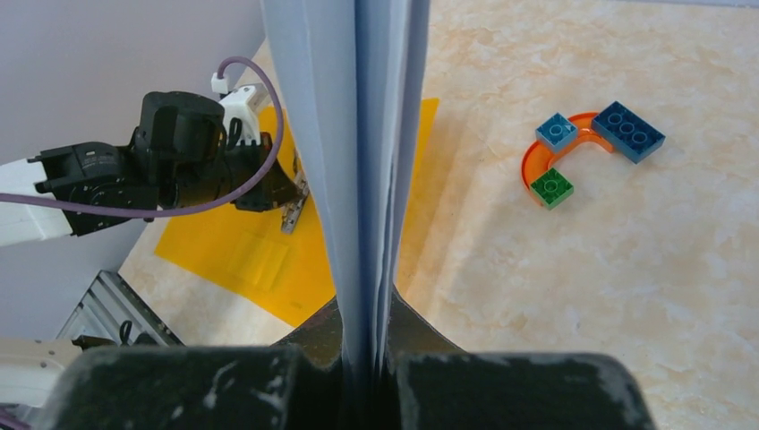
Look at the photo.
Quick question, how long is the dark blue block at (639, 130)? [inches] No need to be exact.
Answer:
Looks like 3 inches.
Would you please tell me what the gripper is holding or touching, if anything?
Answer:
It appears to be holding a long, smooth grey-blue object.
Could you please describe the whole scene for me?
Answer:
A pale, marbled tabletop holds a flat yellow sheet, an orange curved piece, two blue studded blocks and a green one. Another robot arm with a purple cable reaches in from the left. A long grey-blue object rises between the dark gripper jaws in the foreground.
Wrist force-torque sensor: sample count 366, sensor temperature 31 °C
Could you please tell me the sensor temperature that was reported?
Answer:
The reported sensor temperature is 31 °C.
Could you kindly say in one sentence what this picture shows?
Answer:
It shows a robot gripper's view of a pale tabletop with toy blocks, a yellow sheet and another robot arm.
